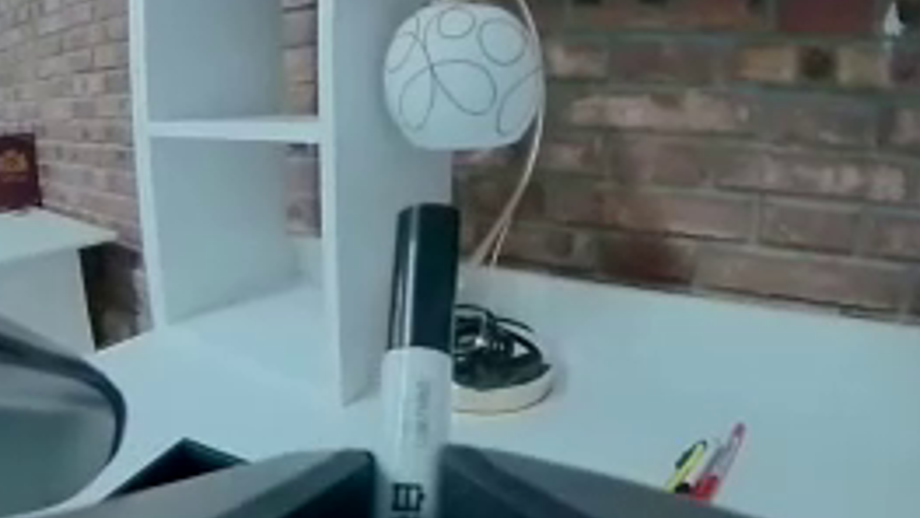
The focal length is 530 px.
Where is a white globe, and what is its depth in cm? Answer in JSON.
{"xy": [460, 61], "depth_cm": 37.9}
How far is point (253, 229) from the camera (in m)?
0.70
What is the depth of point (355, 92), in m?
0.44
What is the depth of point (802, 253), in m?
0.51
